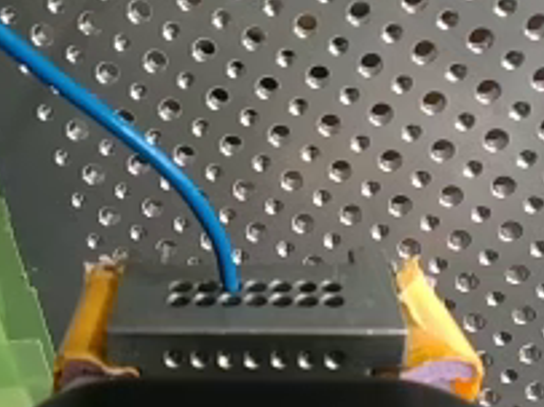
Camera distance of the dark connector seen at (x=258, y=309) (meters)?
That's 0.113 m.
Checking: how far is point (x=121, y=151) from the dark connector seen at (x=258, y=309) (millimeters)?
About 225 mm, straight-line.
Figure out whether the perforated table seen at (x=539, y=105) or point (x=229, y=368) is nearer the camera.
Looks like point (x=229, y=368).
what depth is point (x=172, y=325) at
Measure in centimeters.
10.9 cm or so.
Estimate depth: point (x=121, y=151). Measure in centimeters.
I'd estimate 32.7 cm.
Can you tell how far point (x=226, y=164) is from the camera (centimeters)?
Looks like 32.7 cm.
